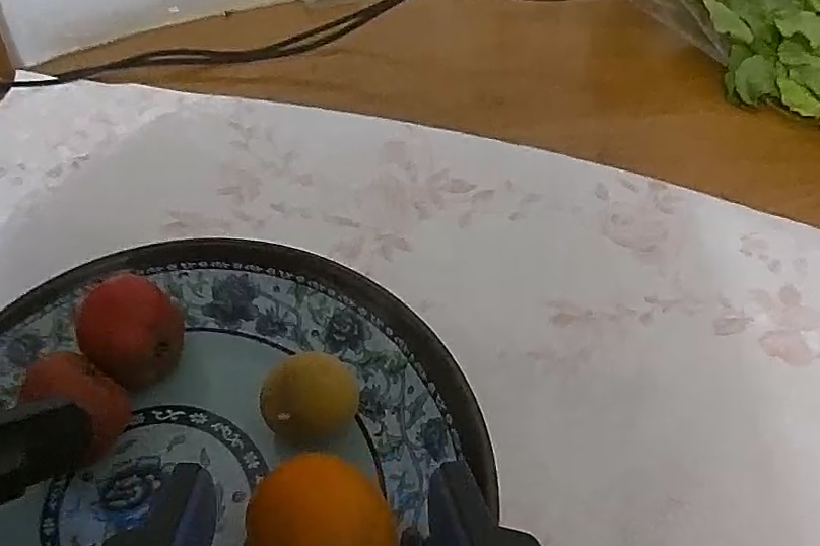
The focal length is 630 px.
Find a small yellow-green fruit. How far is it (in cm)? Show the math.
Position in the image: (310, 394)
Endpoints: (260, 400), (359, 400)
Size in the image = 359 - 260 = 99 px
Real size ~ 2.6 cm
Distance from the camera = focal length * real size / size in the image = 630 * 2.6 / 99 = 16.5 cm
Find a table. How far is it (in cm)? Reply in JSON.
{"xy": [477, 84], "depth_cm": 30.4}
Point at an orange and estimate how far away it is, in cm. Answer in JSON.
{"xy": [322, 531], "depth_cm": 12.4}
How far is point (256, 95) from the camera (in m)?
0.319
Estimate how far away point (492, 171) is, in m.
0.248
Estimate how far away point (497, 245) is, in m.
0.218
